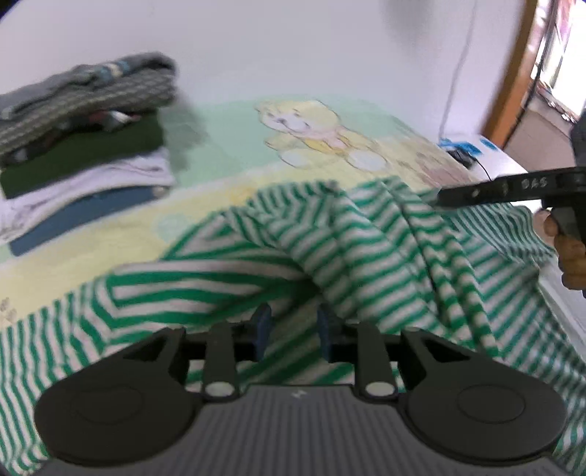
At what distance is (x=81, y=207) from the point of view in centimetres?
21.7

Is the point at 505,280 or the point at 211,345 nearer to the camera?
the point at 211,345

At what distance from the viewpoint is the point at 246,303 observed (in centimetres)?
18.5

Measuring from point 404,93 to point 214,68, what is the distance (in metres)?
0.536

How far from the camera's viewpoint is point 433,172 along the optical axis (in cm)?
37.7

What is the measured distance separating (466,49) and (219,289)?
3.354 feet

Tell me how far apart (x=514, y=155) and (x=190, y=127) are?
2581mm

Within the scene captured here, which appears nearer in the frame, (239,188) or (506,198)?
(506,198)

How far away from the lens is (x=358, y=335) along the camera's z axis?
0.297 ft

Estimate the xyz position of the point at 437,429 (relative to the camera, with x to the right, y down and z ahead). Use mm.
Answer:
(29, 39, 43)

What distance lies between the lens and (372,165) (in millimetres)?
363

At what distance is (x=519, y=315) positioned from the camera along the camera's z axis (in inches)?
8.58

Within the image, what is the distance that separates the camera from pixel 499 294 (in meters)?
0.232

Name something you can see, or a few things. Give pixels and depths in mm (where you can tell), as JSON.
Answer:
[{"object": "green-and-white striped garment", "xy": [330, 242]}, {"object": "white wall", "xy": [293, 44], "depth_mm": 422}, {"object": "bedsheet", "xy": [227, 157], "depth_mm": 337}]

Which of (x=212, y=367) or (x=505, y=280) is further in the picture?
(x=505, y=280)

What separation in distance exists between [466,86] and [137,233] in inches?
43.69

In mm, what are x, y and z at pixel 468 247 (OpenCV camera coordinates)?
(186, 2, 265)

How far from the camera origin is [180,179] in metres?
0.298
